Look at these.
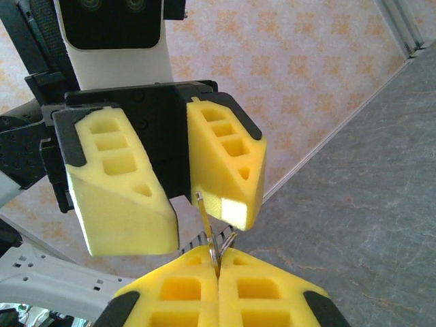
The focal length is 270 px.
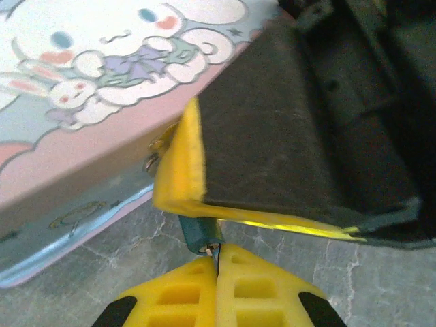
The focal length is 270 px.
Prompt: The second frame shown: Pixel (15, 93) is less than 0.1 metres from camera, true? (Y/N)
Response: Y

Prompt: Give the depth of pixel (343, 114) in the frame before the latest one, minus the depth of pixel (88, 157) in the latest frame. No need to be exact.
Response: 0.63 metres

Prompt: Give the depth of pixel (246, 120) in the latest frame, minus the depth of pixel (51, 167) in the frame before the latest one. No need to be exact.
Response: -0.06 metres

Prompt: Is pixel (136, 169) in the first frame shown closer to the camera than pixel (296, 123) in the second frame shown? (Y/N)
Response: N

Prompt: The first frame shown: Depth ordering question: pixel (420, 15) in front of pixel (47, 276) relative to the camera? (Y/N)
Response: N

